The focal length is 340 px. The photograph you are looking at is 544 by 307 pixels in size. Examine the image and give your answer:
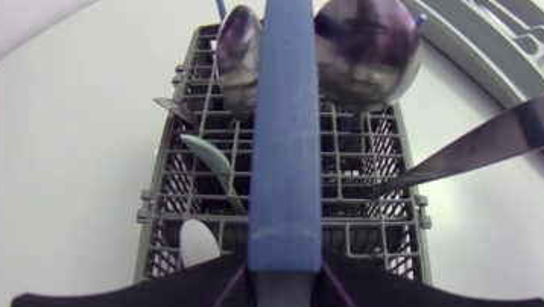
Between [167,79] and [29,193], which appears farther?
[167,79]

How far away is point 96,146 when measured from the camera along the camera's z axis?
1.144 feet

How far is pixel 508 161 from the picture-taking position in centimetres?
32.7

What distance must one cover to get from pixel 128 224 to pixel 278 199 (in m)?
0.26

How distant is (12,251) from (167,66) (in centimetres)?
28.9

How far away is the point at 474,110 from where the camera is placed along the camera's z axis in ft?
1.20

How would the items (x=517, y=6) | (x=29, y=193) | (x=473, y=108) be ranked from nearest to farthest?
(x=29, y=193) < (x=473, y=108) < (x=517, y=6)

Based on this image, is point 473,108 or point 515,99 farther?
point 473,108

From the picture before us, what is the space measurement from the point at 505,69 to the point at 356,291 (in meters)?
0.48

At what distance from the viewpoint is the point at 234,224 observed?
0.608 feet

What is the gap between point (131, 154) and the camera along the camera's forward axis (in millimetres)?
342

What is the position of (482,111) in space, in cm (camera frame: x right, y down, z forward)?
(25.8, -5.3, 36.5)

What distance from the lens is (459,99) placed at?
37.5 cm

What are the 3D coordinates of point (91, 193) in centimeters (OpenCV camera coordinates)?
(-18.5, 4.0, 31.8)

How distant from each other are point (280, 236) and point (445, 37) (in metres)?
0.41

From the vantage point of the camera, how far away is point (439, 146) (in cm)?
33.8

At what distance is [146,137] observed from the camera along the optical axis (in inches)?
13.89

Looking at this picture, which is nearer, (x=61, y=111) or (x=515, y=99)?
(x=515, y=99)

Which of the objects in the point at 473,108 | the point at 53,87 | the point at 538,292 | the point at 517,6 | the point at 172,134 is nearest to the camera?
the point at 172,134

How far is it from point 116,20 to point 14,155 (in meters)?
0.26

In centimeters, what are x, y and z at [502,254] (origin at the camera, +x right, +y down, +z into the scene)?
(22.5, 9.8, 27.2)

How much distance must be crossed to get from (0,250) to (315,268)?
1.243ft

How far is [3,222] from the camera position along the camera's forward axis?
29.9cm
